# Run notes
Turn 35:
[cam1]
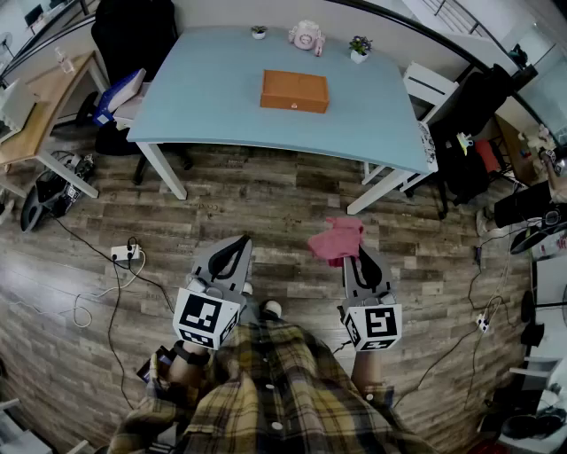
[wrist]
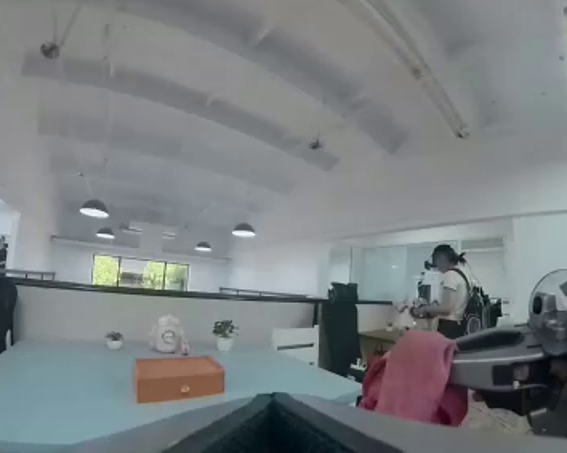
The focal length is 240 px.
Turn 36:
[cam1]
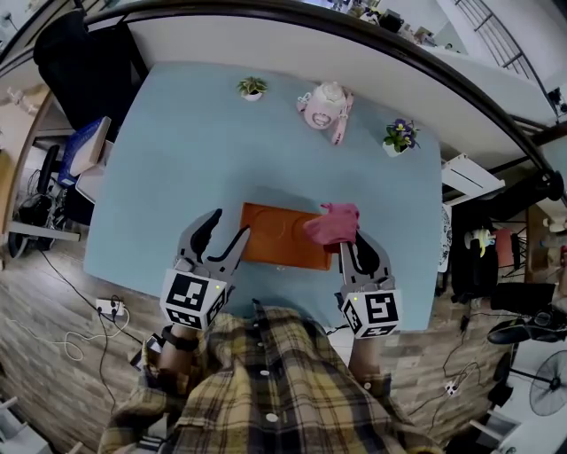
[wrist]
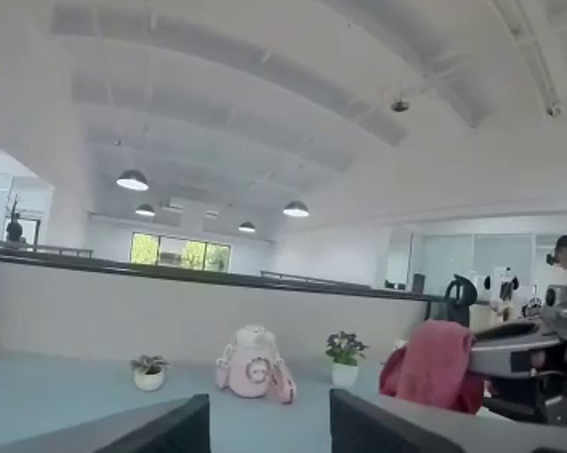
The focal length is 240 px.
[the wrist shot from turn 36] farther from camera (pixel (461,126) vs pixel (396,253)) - Pixel (396,253).
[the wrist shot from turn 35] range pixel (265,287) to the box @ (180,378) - 17.0 ft.
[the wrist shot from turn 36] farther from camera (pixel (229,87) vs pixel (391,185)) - Pixel (391,185).
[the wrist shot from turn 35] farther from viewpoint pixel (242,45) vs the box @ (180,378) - Pixel (242,45).
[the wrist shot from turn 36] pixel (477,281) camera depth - 12.4 ft.
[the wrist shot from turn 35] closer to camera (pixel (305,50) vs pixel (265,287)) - Pixel (305,50).
